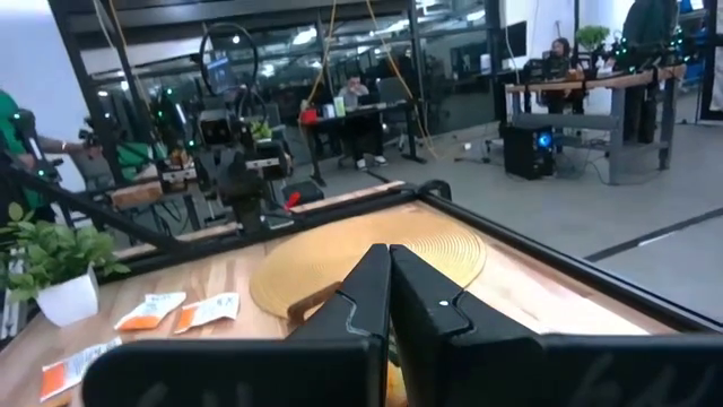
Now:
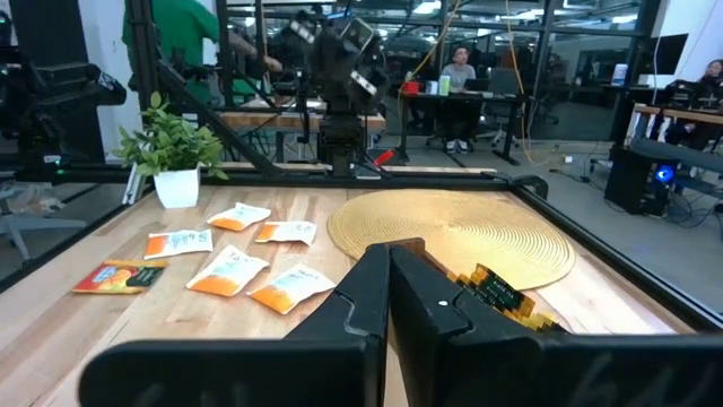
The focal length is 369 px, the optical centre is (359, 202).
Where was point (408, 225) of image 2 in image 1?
[330, 264]
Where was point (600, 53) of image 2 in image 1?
[466, 48]
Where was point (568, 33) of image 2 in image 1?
[435, 36]
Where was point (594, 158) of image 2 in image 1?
[488, 139]
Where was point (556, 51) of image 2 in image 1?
[430, 53]
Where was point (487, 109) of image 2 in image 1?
[385, 118]
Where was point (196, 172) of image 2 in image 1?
[88, 276]
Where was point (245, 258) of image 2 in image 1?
hidden
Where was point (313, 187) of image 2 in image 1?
[228, 250]
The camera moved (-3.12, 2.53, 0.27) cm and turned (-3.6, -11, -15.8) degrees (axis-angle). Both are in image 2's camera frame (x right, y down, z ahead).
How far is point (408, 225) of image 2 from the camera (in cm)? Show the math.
In image 1: (330, 264)
Lens distortion: small
Corrected for the turn = (330, 264) rotated by (3.6, 11, 15.8) degrees = (388, 240)
Shift in x = 388 - 408 = -20 px
Pixels from centre = 388 - 359 = 29 px
Depth = (focal length * move right - pixels from centre * move ahead) / shift = (369 * (-3.12) - 29 * 0.27) / (-20) = (-1151.28 - 7.83) / (-20) = -1159.11 / (-20) = 58.0 cm
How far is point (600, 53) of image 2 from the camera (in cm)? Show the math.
In image 1: (466, 48)
Lens distortion: small
Corrected for the turn = (466, 48) rotated by (3.6, 11, 15.8) degrees = (600, 55)
Shift in y = 55 - 53 = 2 px, too small to triangulate
Estimated depth: about 412.5 cm
